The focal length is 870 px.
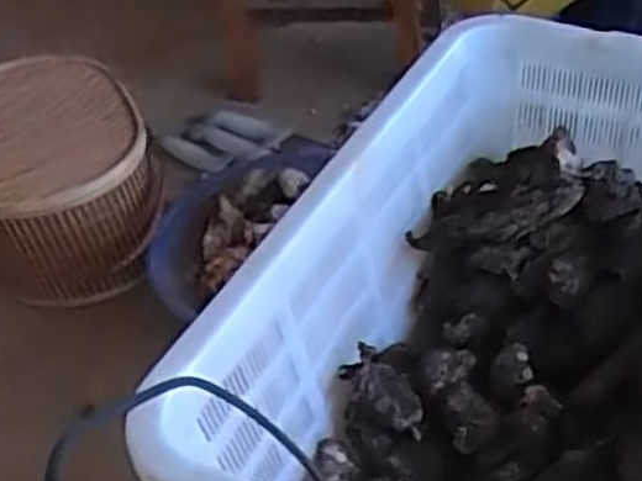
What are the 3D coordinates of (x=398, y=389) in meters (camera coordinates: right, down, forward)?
(0.069, 0.134, 0.784)

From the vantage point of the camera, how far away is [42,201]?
99.6 centimetres

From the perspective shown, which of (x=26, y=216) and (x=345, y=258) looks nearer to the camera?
(x=345, y=258)

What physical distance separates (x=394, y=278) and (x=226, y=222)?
0.258 m

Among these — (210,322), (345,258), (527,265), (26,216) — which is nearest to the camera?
(210,322)

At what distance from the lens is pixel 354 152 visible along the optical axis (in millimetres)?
765

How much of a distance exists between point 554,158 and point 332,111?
20.19 inches

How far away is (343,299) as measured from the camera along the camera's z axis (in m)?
0.778

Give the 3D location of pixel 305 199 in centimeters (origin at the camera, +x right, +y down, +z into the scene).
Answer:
(-1.0, -3.3, 73.6)

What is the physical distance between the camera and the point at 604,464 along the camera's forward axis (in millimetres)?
681

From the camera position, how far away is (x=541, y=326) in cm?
80.7

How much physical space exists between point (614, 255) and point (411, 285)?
0.686 ft

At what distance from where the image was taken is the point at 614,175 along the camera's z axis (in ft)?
2.679

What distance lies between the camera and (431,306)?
0.874 metres

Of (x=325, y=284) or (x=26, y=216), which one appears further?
(x=26, y=216)

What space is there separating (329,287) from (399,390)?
0.118 meters

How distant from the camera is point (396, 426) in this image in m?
0.762

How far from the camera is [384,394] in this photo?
0.766m

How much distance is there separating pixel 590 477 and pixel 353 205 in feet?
1.012

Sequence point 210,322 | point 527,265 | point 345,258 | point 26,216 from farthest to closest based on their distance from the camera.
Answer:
point 26,216, point 527,265, point 345,258, point 210,322

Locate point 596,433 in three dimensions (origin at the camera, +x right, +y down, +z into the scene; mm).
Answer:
(236, 166, 715)

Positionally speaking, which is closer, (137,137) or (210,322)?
(210,322)

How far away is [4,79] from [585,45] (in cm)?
66.5
